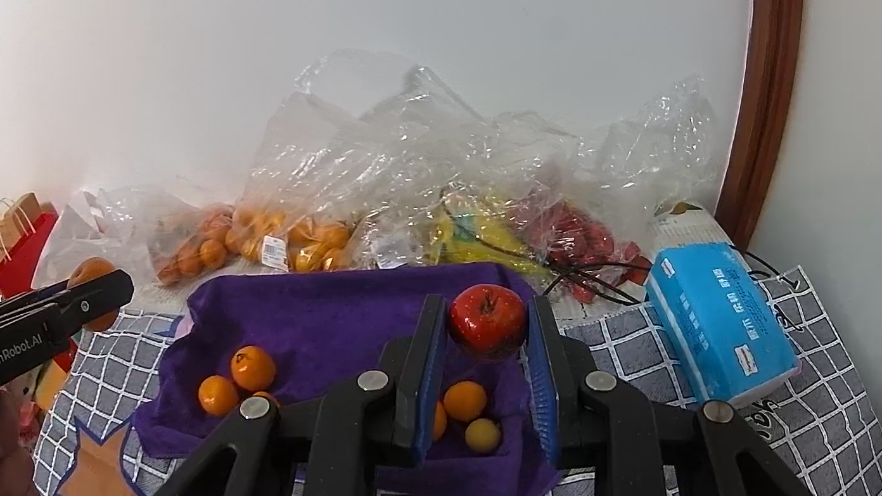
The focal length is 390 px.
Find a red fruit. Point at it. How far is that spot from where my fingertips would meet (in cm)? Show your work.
Where the fingertips would meet: at (489, 315), depth ~ 12.9 cm
Red fruit: at (487, 321), depth ~ 10.6 cm
Ahead = object depth - fingertip depth = 10.6 - 12.9 = -2.3 cm
Right of the fingertips ~ -0.1 cm
Down from the fingertips ~ -0.5 cm
Distance = sqrt(ahead**2 + right**2 + down**2) = sqrt((-2.3)**2 + (-0.1)**2 + (-0.5)**2) = 2.4 cm
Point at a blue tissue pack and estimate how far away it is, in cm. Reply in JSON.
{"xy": [734, 350], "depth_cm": 24.5}
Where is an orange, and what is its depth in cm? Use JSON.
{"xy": [251, 367], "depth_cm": 28.4}
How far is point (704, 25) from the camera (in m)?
0.41
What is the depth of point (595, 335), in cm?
34.3
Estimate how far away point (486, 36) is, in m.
0.41
